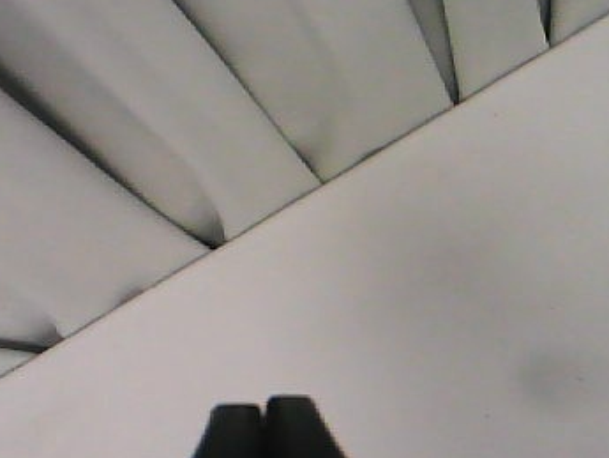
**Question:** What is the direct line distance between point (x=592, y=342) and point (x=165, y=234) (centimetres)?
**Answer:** Around 29.2 centimetres.

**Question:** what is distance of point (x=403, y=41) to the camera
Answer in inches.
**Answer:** 21.8 inches from the camera.

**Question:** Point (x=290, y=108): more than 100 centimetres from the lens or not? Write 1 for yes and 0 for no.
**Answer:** 0

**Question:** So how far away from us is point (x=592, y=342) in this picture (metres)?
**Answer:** Depth: 0.534 metres.

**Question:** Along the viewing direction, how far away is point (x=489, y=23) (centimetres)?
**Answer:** Depth: 57.0 centimetres.

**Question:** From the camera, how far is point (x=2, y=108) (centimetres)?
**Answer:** The depth is 46.0 centimetres.

